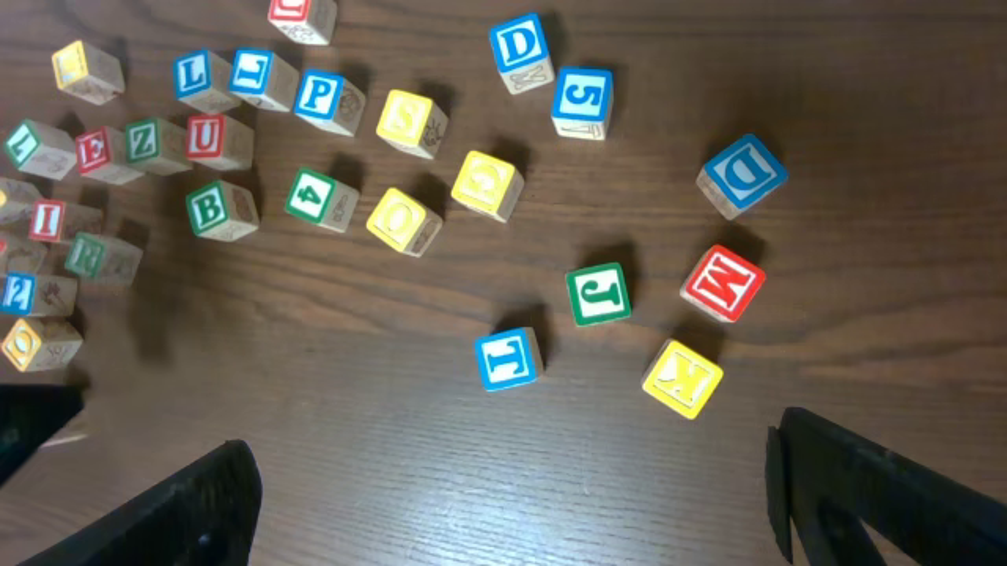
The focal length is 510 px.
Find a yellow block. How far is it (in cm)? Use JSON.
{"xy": [683, 378], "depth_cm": 26.0}
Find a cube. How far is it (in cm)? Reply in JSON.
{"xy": [403, 222], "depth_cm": 30.4}
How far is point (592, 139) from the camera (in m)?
0.311
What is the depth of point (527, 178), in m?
0.319
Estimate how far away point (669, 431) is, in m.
0.288
